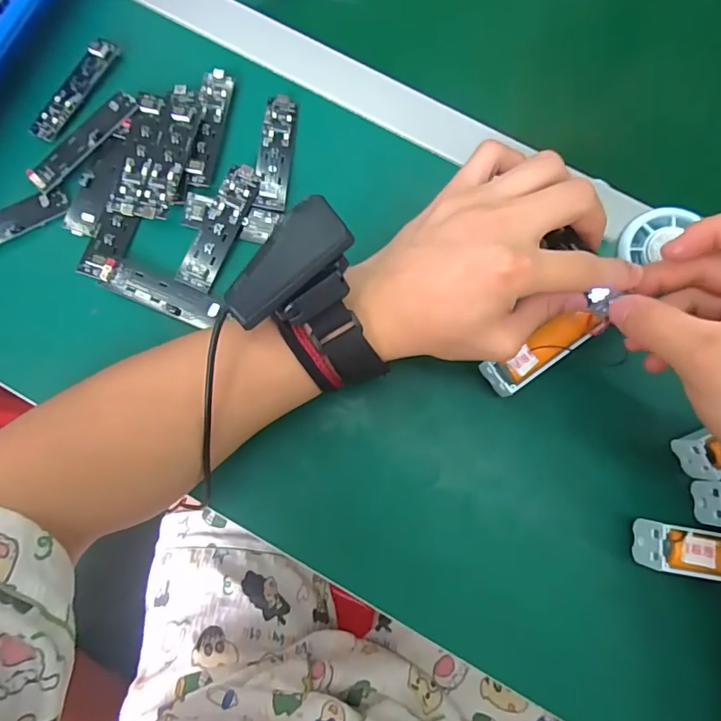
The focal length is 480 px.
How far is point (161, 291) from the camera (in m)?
0.325
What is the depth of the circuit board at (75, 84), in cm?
36.1
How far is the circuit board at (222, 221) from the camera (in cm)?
33.2
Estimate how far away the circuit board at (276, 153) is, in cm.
35.0
